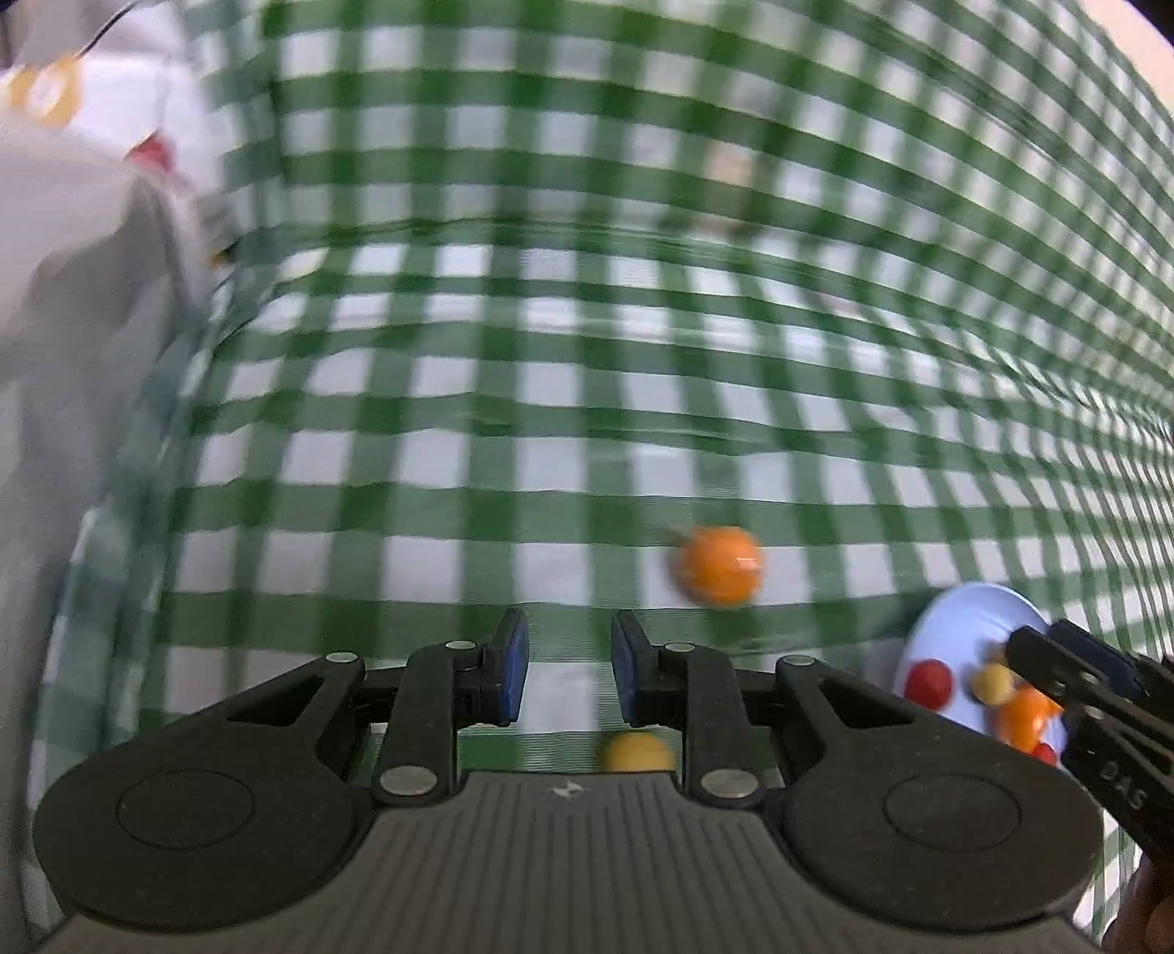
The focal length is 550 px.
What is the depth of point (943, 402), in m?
0.365
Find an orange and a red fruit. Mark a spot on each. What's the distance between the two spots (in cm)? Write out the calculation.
Orange: pixel (719, 568), depth: about 24.0 cm
Red fruit: pixel (931, 680), depth: about 22.2 cm
Gap in the image plane: about 13.3 cm
Depth gap = 24.0 - 22.2 = 1.8 cm
Distance = sqrt(gap in the image plane^2 + depth gap^2) = sqrt(13.3^2 + 1.8^2) = 13.4 cm
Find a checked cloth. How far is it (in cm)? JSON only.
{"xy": [580, 282], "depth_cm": 36.1}
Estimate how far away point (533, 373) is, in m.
0.310
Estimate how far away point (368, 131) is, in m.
0.291
